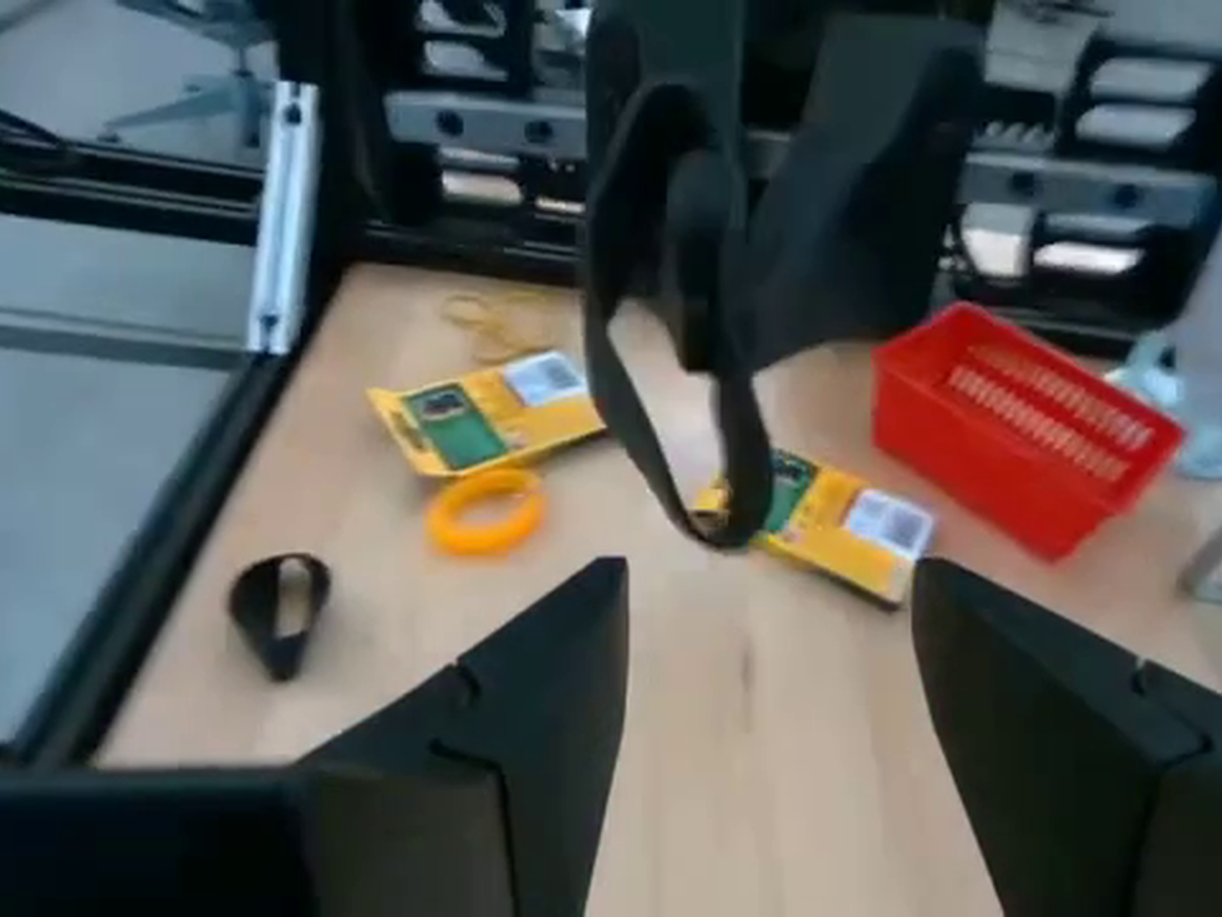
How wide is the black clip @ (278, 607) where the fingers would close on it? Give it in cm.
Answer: Around 3.5 centimeters
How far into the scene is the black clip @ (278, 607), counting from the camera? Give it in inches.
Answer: Around 13.0 inches
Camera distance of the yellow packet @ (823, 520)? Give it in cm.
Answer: Around 41.8 centimeters
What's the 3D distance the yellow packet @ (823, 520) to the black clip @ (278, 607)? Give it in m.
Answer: Around 0.249 meters
